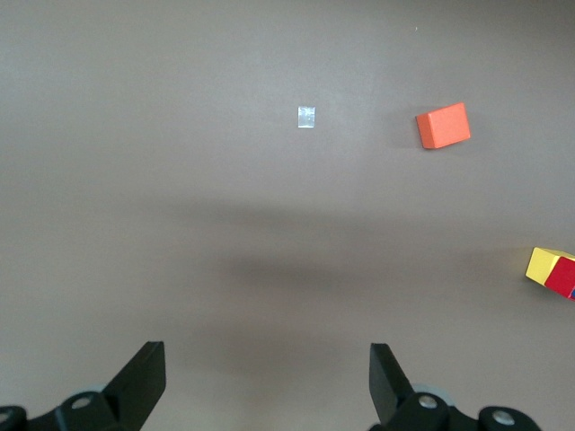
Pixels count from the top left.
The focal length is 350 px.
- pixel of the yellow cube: (541, 266)
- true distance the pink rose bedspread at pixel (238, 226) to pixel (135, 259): not visible
